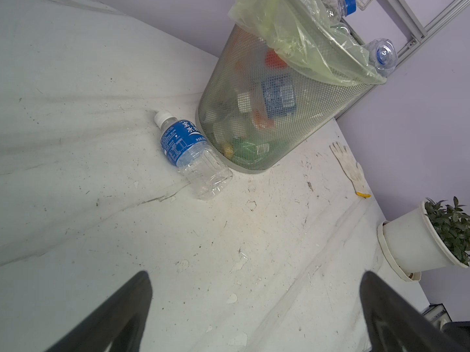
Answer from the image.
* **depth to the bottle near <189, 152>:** 0.34 m
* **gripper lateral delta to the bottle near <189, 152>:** left by 0.10 m
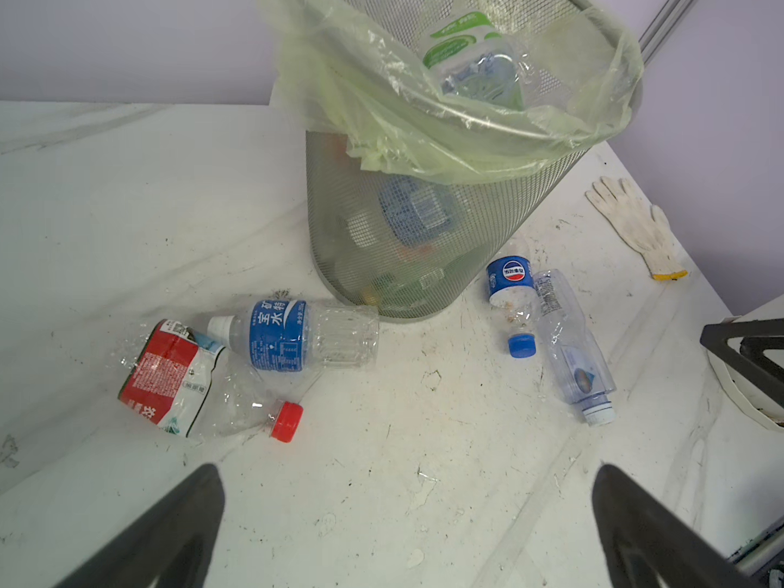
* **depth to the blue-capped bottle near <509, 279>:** 0.45 m
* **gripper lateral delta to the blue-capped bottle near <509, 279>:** right by 0.13 m
